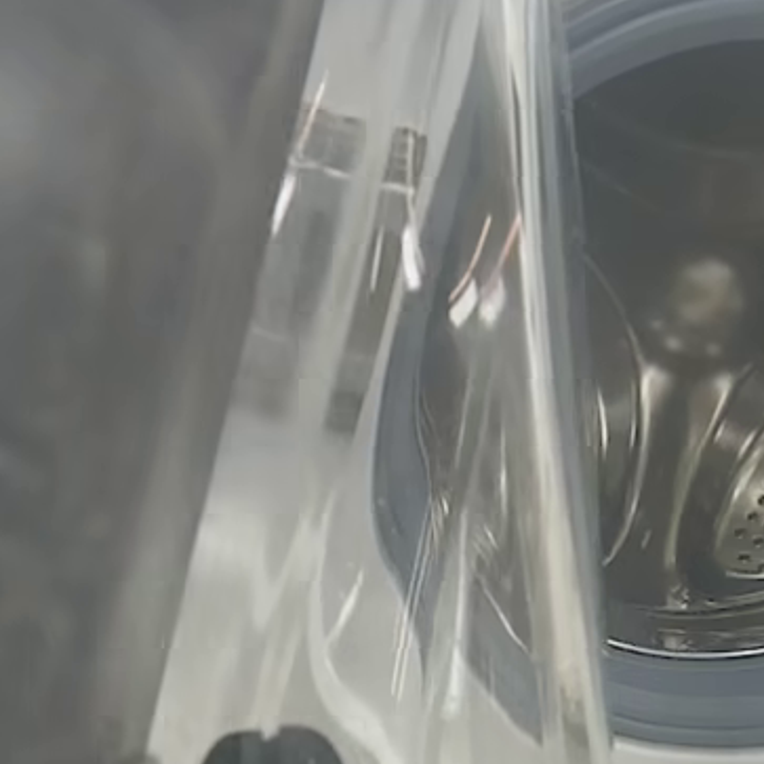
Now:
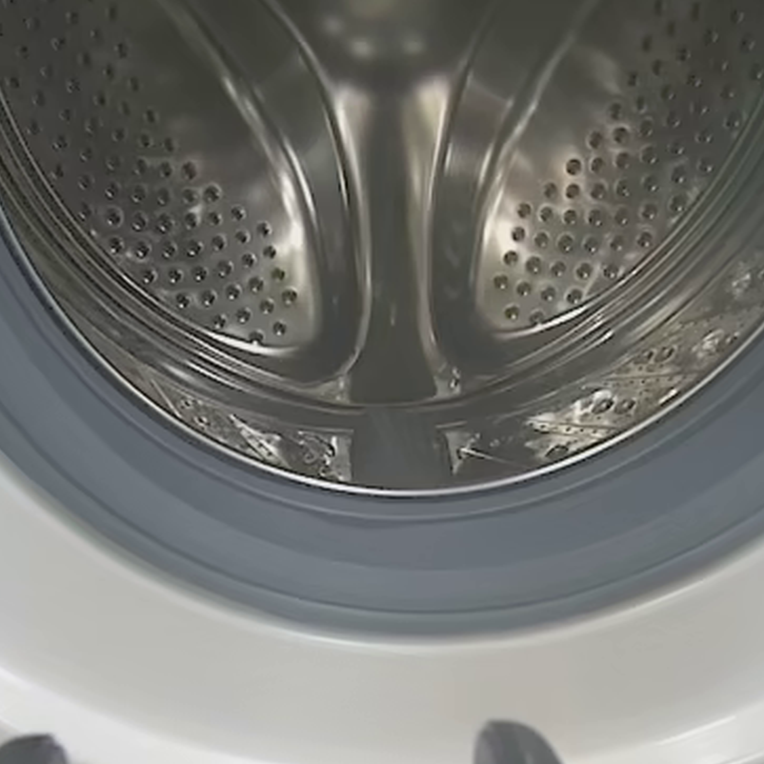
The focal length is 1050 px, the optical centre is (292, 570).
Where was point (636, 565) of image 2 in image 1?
[761, 718]
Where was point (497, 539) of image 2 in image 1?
[667, 675]
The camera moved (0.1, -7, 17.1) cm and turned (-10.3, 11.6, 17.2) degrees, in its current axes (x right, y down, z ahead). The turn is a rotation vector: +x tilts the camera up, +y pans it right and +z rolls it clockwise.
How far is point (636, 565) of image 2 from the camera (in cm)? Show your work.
In image 1: (761, 718)
Lens distortion: small
Without the rotation = (761, 718) rotated by (10.3, -11.6, -17.2) degrees = (521, 422)
Parallax in y = 422 - 565 = -143 px
Pixels from centre = 422 - 570 = -148 px
Depth = (focal length * move down - pixels from centre * move ahead) / parallax = (1050 * (-7) - (-148) * 17.1) / (-143) = (-7350 - (-2530.8)) / (-143) = -4819.2 / (-143) = 33.7 cm
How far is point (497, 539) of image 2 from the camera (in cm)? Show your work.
In image 1: (667, 675)
Lens distortion: small
Without the rotation = (667, 675) rotated by (10.3, -11.6, -17.2) degrees = (430, 408)
Parallax in y = 408 - 539 = -131 px
Pixels from centre = 408 - 570 = -162 px
Depth = (focal length * move down - pixels from centre * move ahead) / parallax = (1050 * (-7) - (-162) * 17.1) / (-131) = (-7350 - (-2770.2)) / (-131) = -4579.8 / (-131) = 35.0 cm
